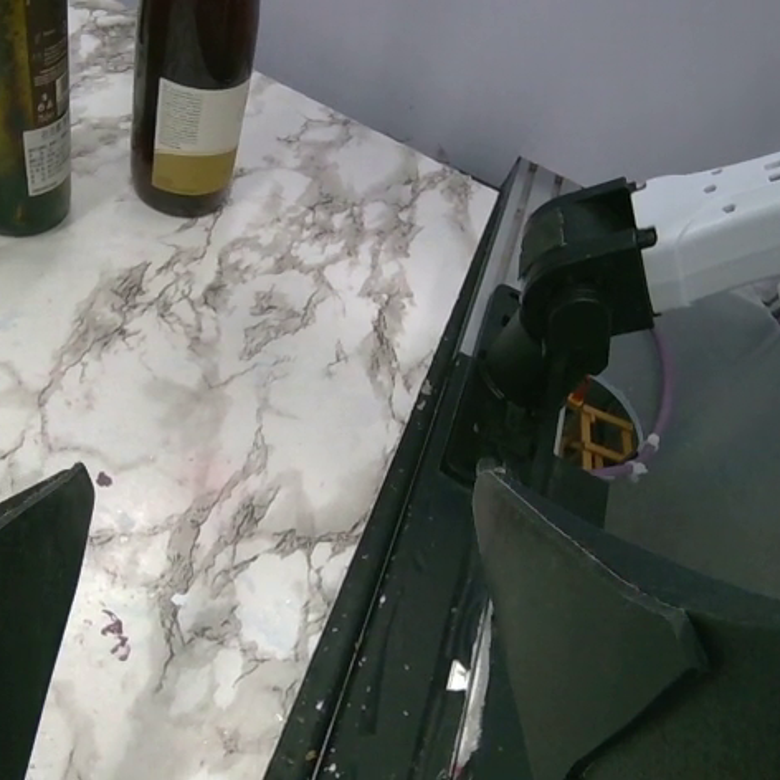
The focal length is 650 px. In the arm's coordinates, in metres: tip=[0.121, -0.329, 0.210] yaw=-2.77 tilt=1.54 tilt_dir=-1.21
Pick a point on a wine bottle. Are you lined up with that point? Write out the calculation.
Wine bottle: pixel (194, 66)
Where the gripper would land if it went straight down: (183, 698)
Offset right in the image ≈ -0.048 m
Offset up in the image ≈ 0.321 m
Image right, in the arm's axes = (cos(yaw), sin(yaw)) = (cos(-2.77), sin(-2.77)) = (-0.932, -0.363)
Image up, in the arm's axes = (-sin(yaw), cos(yaw)) = (0.363, -0.932)
Move = offset right × image right + offset up × image up = -0.048 × (-0.932, -0.363) + 0.321 × (0.363, -0.932) = (0.161, -0.282) m
New position = tip + move = (0.121, -0.329) + (0.161, -0.282) = (0.282, -0.611) m
Distance to move = √(0.161² + (-0.282)²) = 0.325 m
Lined up (within 0.02 m)? 0.325 ≥ 0.02, so no
